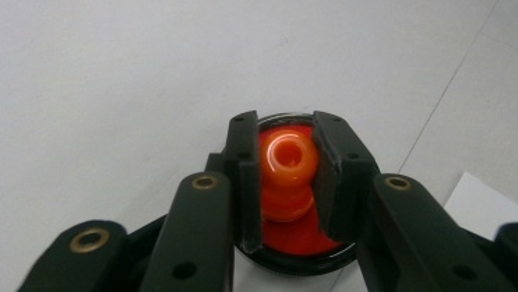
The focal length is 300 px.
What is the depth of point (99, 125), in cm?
14.1
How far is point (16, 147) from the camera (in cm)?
13.4
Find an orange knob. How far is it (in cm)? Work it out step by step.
Position in the image: (289, 158)
Edges: (289, 130), (289, 220)
Apparent size = 220 - 130 = 90 px
Real size: about 3.0 cm
Distance from the camera = focal length * real size / apparent size = 300 * 3.0 / 90 = 10.0 cm
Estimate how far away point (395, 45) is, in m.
0.17
